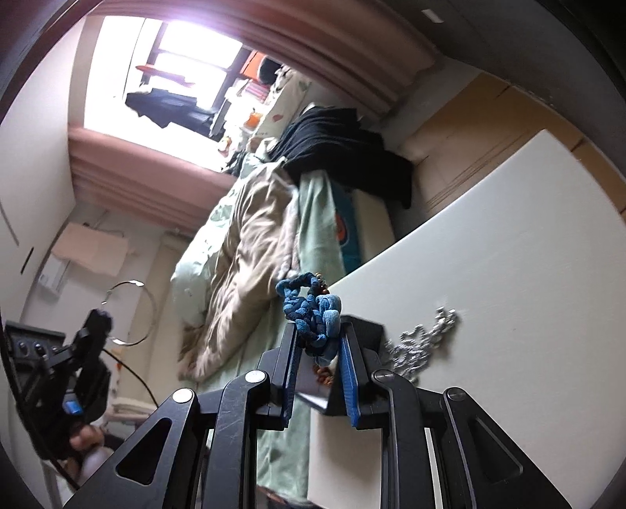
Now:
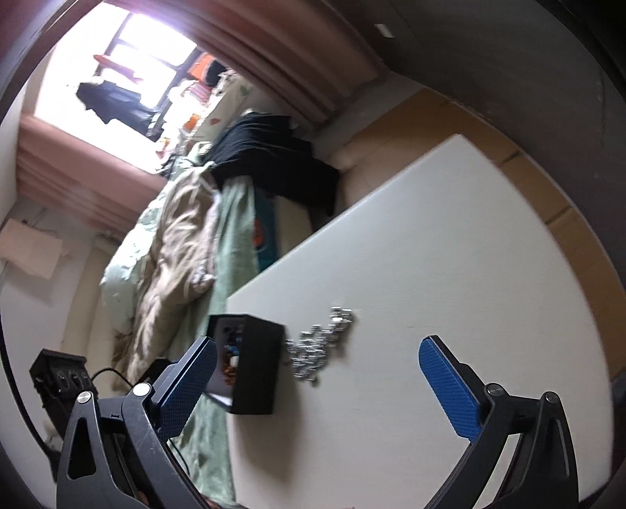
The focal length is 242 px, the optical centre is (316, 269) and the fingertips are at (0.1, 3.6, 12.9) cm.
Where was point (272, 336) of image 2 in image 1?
[372, 336]
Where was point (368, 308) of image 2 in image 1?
[472, 309]
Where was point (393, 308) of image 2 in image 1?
[498, 310]
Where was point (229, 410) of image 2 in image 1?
[322, 410]
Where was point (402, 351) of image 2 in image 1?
[506, 356]
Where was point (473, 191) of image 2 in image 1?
[568, 191]
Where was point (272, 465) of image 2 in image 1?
[356, 466]
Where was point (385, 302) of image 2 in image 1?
[491, 304]
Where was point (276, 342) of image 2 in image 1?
[375, 343]
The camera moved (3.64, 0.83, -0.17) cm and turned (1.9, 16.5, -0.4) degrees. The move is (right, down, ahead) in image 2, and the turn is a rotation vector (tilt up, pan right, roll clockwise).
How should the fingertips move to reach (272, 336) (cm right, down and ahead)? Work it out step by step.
In image 1: (372, 336)
Lens distortion: too large to triangulate
Estimated depth ≈ 26.8 cm
Right of the camera ≈ -5.2 cm
Down from the camera ≈ 7.8 cm
From the fingertips = (right, down, depth) − fingertips = (-5.2, 7.8, 26.8) − (0.1, 3.6, 12.9) = (-5.3, 4.2, 13.9) cm
Between the fingers? no
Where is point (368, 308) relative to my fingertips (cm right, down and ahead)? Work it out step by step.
In image 1: (472, 309)
Lens distortion: too large to triangulate
Estimated depth ≈ 21.6 cm
Right of the camera = (x − centre x) × depth ÷ focal length = (368 − 316) × 21.6 ÷ 242 = 4.6 cm
Down from the camera = (y − centre y) × depth ÷ focal length = (308 − 269) × 21.6 ÷ 242 = 3.5 cm
From the fingertips = (right, down, depth) − fingertips = (4.6, 3.5, 21.6) − (0.1, 3.6, 12.9) = (4.5, -0.1, 8.7) cm
Between the fingers? no
